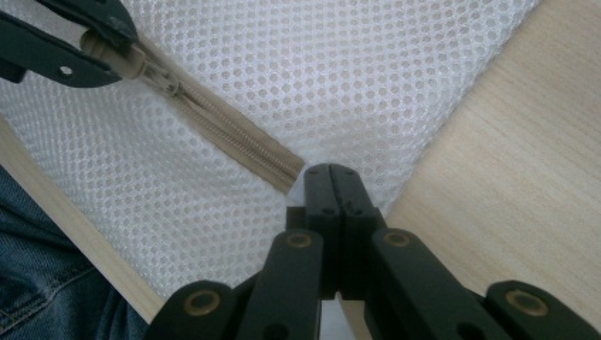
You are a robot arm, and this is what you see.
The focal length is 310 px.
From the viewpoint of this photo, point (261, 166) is 11.5cm away.
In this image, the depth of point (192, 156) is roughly 11.8cm.
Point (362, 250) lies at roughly 6.9cm from the camera.
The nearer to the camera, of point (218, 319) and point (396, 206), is point (218, 319).
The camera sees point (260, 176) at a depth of 11.5cm.
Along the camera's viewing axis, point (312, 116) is 11.3cm out.
